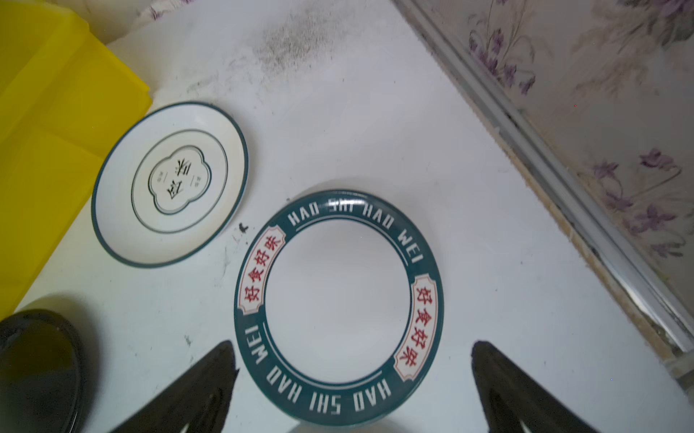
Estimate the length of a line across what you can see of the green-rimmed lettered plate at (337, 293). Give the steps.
Physical size ≈ 18.5 cm
Edge pixels: (234, 308), (442, 308)
Apparent size = 442 - 234 = 208 px
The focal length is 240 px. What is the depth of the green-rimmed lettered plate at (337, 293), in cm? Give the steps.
Depth = focal length × physical size / apparent size = 240 × 18.5 / 208 = 21.3 cm
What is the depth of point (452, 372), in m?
0.20
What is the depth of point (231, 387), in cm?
9.3
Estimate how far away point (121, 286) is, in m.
0.26
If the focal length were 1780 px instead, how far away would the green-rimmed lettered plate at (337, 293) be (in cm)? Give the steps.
Depth = focal length × physical size / apparent size = 1780 × 18.5 / 208 = 158.3 cm
